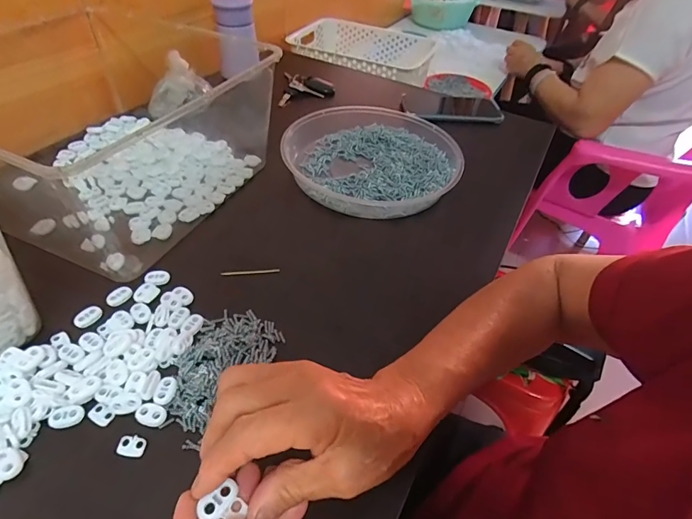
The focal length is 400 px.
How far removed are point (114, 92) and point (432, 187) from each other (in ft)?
1.617

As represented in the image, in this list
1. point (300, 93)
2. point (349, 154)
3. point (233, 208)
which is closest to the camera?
point (233, 208)

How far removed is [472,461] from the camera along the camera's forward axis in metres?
0.417

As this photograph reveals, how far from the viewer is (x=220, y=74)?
2.501 feet

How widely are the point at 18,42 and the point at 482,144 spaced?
2.206ft

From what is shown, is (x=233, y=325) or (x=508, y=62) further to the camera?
(x=508, y=62)

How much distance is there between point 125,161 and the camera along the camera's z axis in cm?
51.4

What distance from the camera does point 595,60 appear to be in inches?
36.48

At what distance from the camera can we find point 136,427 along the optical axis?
0.296 metres

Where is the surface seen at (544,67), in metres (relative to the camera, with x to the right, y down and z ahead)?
(0.505, -0.488, 1.028)

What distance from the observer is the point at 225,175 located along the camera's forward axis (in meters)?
0.513

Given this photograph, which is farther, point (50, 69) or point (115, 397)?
point (50, 69)

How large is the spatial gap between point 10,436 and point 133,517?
10.7cm

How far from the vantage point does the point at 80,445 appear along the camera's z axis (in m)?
0.286

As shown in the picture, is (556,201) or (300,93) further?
(556,201)

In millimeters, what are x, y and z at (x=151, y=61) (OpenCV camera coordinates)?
(-309, -315, 641)

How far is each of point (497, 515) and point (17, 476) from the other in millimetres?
331

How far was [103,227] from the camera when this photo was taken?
44.7cm

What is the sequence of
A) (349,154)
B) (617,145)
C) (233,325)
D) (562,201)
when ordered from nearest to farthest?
(233,325), (349,154), (617,145), (562,201)

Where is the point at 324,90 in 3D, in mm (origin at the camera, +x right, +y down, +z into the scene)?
(-39, -307, 733)

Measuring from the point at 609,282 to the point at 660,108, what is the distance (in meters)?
0.905

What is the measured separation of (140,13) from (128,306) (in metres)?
0.481

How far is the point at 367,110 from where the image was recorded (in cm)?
59.9
